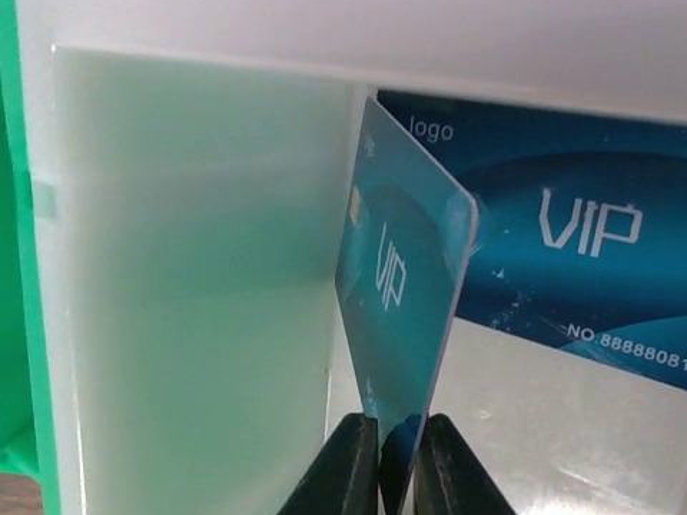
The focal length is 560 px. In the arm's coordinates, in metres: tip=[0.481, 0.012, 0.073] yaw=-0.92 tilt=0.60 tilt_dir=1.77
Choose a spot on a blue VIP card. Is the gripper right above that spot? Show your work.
Blue VIP card: at (394, 326)
Going straight down, the gripper lands at: (395, 446)
Error right in the picture ≈ -0.003 m
Error up in the picture ≈ 0.020 m
Picture right, in the arm's axes = (cos(yaw), sin(yaw)) = (cos(-0.92), sin(-0.92)) = (0.606, -0.796)
Picture up, in the arm's axes = (-sin(yaw), cos(yaw)) = (0.796, 0.606)
Move = error right × picture right + error up × picture up = -0.003 × (0.606, -0.796) + 0.020 × (0.796, 0.606) = (0.014, 0.015) m
Goal = tip + move = (0.481, 0.012) + (0.014, 0.015) = (0.495, 0.027) m
Length of the move = √(0.014² + 0.015²) = 0.021 m
Lined up (within 0.02 m)? 0.021 ≥ 0.02, so no
